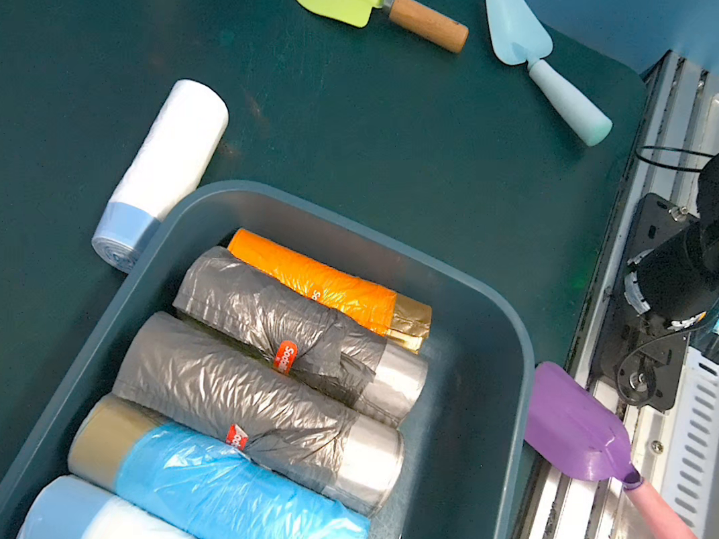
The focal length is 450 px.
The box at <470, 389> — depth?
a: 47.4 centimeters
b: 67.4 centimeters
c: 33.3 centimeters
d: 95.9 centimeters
c

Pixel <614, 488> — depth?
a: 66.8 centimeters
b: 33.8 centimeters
b

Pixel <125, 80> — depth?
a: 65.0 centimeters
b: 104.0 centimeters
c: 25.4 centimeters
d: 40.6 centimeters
d

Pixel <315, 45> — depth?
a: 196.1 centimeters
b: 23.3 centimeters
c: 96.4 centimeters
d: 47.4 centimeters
d

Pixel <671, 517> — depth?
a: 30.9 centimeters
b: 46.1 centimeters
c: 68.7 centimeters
a

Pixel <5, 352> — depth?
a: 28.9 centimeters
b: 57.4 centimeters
a

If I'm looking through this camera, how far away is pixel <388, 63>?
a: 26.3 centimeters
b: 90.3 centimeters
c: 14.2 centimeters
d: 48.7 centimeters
d

